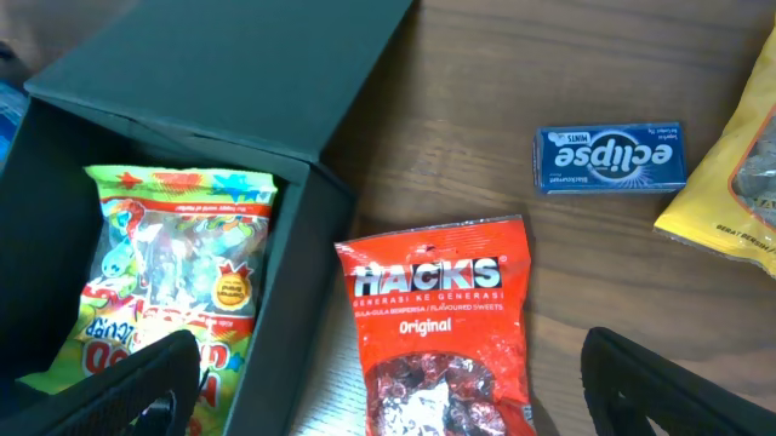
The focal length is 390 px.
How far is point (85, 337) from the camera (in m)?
0.270
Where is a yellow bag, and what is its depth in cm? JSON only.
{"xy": [720, 213], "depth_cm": 20.7}
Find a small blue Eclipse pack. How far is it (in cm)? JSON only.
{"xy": [623, 158], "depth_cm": 22.0}
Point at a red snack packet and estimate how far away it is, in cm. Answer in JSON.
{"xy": [434, 277], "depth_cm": 23.1}
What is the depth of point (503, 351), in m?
0.213
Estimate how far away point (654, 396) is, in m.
0.068
